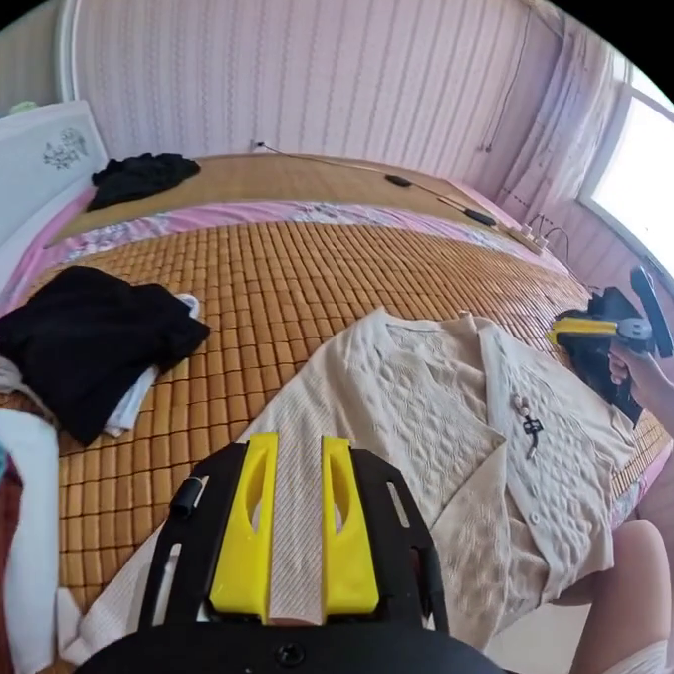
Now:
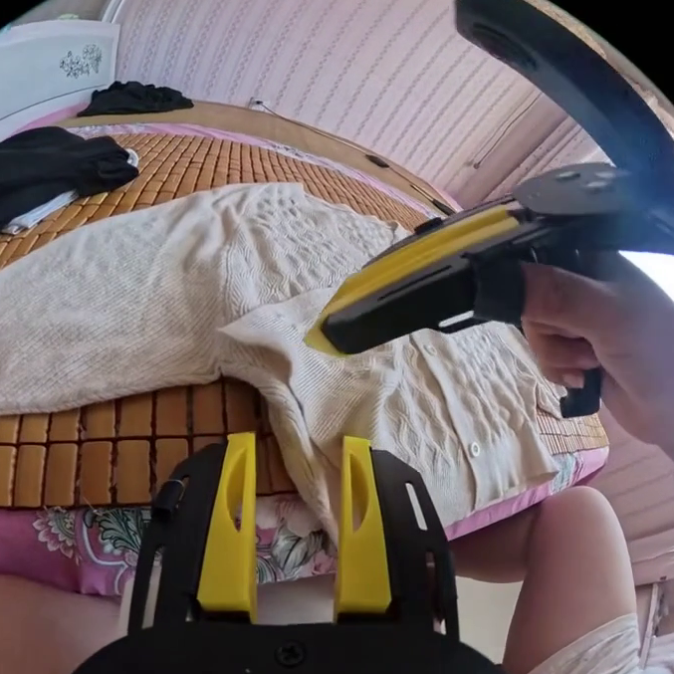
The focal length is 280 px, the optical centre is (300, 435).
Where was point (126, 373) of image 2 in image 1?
[309, 589]
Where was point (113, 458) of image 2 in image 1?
hidden
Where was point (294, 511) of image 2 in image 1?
hidden
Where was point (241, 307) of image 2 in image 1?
hidden
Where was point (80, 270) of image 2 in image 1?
hidden
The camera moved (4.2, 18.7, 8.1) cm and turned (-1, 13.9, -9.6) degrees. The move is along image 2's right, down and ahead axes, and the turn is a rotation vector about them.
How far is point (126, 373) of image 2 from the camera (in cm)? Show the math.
Same point in image 1: (309, 589)
Lens distortion: too large to triangulate
Estimated depth: about 17.1 cm
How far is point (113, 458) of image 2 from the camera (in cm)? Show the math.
Same point in image 1: hidden, so can't triangulate
Estimated depth: about 15.5 cm
